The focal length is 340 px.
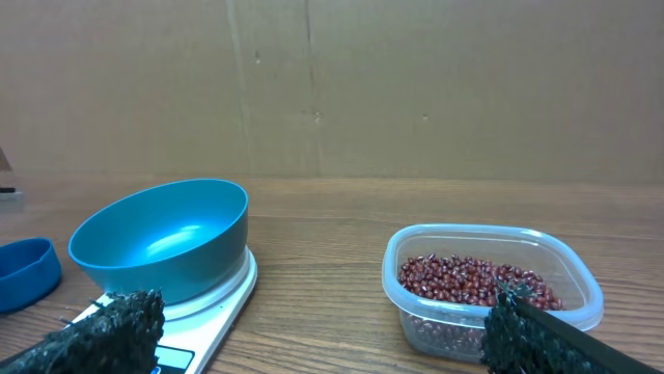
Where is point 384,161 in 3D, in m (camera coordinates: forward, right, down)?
(0.622, 0.102, -0.044)

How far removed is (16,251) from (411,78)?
60.2 centimetres

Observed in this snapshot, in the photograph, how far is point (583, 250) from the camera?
398mm

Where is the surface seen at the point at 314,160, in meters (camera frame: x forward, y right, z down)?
(0.652, -0.028, -0.048)

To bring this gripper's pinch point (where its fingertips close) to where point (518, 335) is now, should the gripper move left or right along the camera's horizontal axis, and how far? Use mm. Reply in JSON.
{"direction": "right", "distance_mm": 46}

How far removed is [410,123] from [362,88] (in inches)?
4.00

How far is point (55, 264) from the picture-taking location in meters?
0.398

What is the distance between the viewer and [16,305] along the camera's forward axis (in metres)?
0.369

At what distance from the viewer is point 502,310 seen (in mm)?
89

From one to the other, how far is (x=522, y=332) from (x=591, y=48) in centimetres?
57.4

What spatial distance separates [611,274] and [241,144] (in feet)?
1.974

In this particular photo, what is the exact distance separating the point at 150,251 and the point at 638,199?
67.5cm

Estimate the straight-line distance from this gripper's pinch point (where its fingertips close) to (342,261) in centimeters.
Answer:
32.7

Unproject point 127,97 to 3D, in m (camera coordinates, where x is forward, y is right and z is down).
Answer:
(0.690, -0.418, -0.182)

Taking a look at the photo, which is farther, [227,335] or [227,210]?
[227,210]

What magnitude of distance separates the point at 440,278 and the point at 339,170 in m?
0.371

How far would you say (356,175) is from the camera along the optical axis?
25.38 inches

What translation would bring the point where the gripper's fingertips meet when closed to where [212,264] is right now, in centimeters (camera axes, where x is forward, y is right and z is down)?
(20.8, -10.6, 3.6)

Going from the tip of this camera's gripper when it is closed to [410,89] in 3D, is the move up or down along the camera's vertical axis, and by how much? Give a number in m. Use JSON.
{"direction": "up", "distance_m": 0.195}

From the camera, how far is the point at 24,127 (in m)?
0.783

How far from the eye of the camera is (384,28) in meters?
0.535

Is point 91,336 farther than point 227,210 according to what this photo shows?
No

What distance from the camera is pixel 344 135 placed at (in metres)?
0.619

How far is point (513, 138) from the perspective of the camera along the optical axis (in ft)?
1.824

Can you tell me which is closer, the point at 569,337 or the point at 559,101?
the point at 569,337

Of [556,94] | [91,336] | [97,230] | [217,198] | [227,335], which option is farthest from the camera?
[556,94]

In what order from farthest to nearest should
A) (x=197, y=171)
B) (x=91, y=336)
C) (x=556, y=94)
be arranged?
(x=197, y=171)
(x=556, y=94)
(x=91, y=336)
